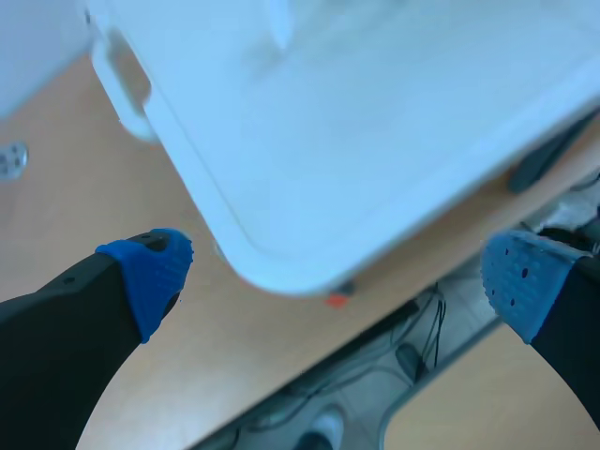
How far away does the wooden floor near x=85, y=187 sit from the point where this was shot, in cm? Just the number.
62.5

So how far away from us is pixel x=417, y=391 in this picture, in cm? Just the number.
40.0

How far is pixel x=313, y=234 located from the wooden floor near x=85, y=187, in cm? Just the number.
54.2

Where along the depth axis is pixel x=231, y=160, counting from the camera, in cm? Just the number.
27.7

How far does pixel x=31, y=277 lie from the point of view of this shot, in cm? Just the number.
61.0

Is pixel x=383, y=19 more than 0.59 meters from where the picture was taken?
no

